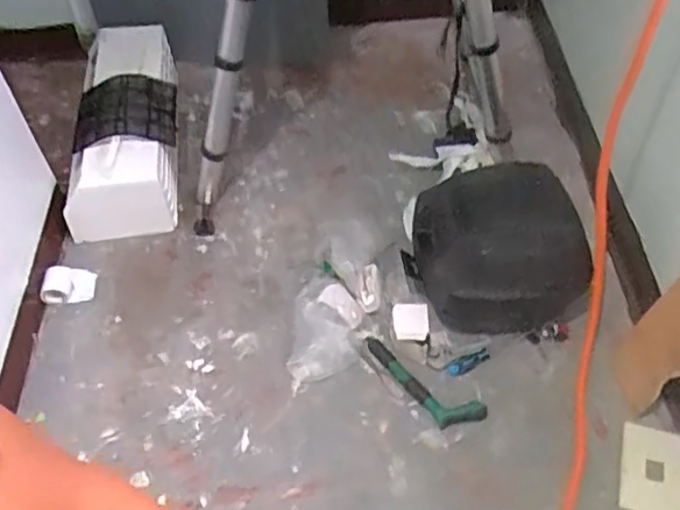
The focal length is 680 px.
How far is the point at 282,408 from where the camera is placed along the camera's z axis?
1569 mm

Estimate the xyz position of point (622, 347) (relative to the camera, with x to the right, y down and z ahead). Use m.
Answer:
(0.638, 0.209, 1.540)

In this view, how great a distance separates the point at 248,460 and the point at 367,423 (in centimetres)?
27.6

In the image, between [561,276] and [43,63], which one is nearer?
[561,276]

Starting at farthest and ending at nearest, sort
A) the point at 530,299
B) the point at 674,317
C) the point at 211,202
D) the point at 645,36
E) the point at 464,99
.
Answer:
the point at 464,99 > the point at 211,202 > the point at 530,299 > the point at 674,317 > the point at 645,36

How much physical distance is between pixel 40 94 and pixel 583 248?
166.5 cm

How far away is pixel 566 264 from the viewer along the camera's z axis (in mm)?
1663

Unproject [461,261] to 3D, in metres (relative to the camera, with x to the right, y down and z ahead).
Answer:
(0.304, 0.016, 1.707)

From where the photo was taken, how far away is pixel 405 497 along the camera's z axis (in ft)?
4.792

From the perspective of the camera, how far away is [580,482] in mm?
1451

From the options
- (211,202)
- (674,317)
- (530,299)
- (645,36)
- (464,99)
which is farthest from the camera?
(464,99)

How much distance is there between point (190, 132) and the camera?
86.83 inches

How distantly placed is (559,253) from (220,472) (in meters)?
0.945

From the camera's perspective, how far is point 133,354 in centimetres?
165.3

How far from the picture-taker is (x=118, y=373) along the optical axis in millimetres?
1623

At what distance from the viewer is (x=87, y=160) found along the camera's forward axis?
178.4 cm

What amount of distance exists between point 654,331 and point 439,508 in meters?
0.607

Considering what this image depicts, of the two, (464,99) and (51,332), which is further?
(464,99)

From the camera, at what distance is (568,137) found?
7.562 ft

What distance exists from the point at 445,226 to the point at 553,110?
877 mm

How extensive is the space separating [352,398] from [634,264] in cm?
78.5

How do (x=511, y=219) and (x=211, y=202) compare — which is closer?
(x=511, y=219)

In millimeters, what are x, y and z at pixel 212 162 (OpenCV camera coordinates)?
(-342, -248, 1829)
